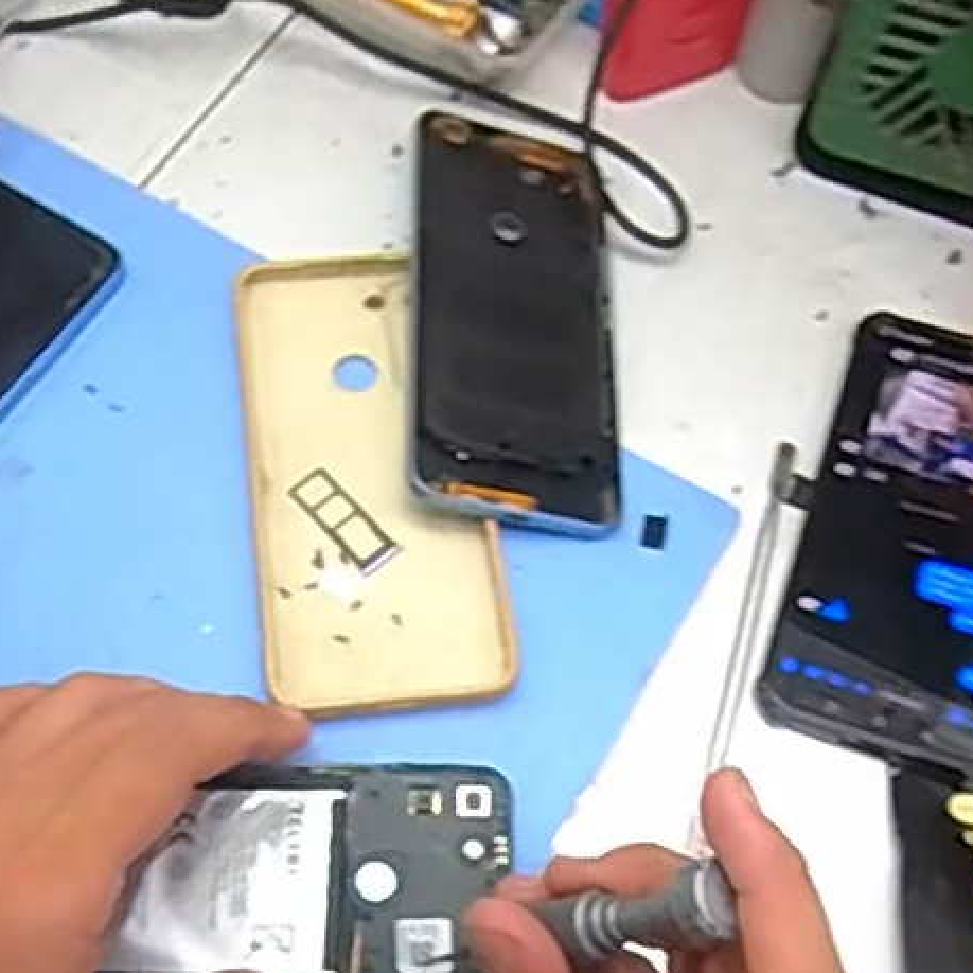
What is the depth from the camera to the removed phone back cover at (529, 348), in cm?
44.4
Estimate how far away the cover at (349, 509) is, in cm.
42.2
